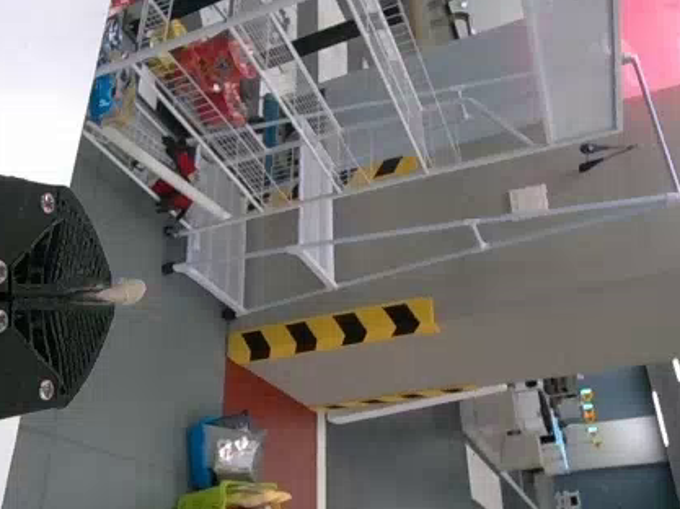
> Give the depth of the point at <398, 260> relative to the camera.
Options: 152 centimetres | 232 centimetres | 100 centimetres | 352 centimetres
232 centimetres
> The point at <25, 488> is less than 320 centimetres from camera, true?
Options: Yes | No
Yes
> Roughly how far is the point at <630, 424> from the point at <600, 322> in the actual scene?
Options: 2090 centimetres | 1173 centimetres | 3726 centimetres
1173 centimetres
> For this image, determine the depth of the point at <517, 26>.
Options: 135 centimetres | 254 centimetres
254 centimetres
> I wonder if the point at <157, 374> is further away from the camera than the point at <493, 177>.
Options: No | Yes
No
